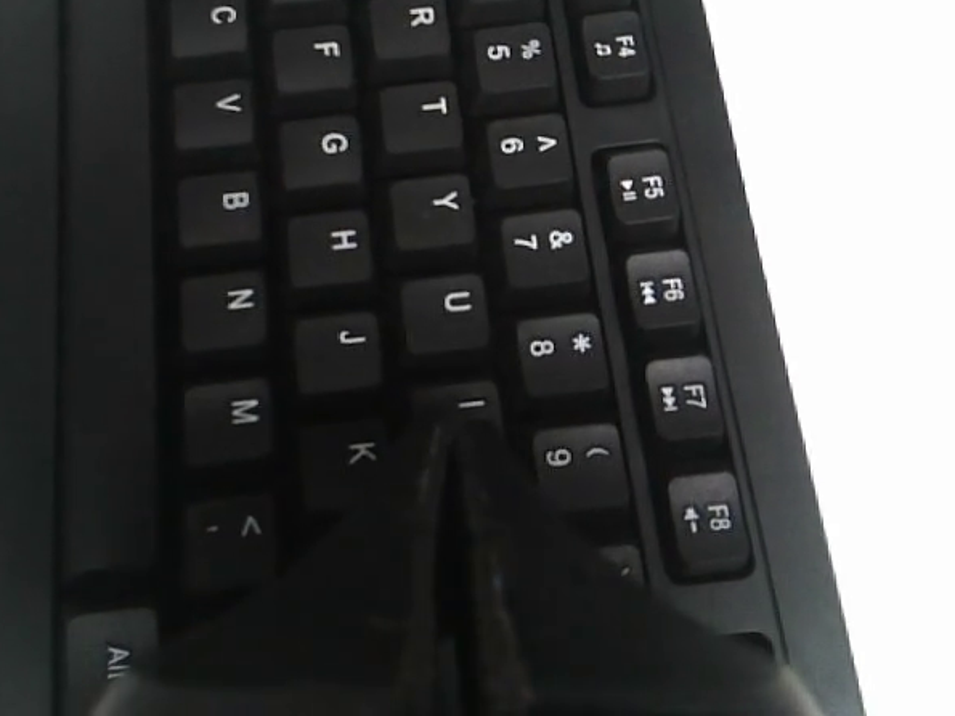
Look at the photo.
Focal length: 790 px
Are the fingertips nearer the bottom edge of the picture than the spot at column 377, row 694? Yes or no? No.
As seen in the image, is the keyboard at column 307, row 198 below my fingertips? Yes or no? No.
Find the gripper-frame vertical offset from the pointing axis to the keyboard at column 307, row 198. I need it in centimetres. Shift 4.1 centimetres up.
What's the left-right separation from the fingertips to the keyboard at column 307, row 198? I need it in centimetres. That's 2.5 centimetres to the left.
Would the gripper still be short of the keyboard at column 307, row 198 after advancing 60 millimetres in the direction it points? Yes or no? no
